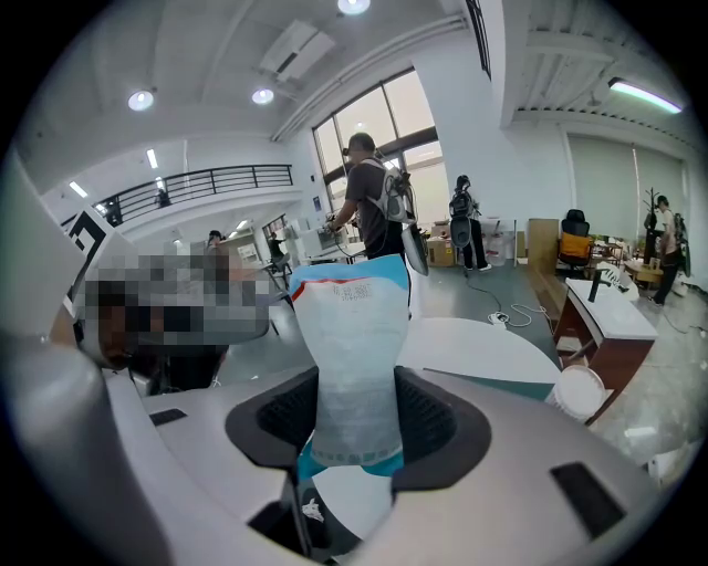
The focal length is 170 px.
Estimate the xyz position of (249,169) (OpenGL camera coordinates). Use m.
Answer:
(-3.436, 3.649, -4.152)

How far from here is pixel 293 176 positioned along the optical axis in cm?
534.2

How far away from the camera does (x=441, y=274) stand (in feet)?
8.485

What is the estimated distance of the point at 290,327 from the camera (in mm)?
2025

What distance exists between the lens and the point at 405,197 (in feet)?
3.562

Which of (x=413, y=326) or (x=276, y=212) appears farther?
(x=276, y=212)

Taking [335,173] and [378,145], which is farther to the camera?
[335,173]

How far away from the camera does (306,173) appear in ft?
16.219

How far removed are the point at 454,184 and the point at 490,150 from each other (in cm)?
96.9

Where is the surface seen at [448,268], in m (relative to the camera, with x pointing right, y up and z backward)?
(1.618, 0.293, -2.771)

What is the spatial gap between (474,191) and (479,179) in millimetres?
259

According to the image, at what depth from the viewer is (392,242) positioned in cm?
122.0

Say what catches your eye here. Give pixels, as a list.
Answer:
- pale blue pouch (355, 331)

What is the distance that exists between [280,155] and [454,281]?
677.5 cm

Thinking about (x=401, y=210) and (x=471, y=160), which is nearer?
(x=401, y=210)

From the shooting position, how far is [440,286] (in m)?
2.211

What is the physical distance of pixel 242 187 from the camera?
413.9 centimetres

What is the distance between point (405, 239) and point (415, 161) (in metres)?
3.483
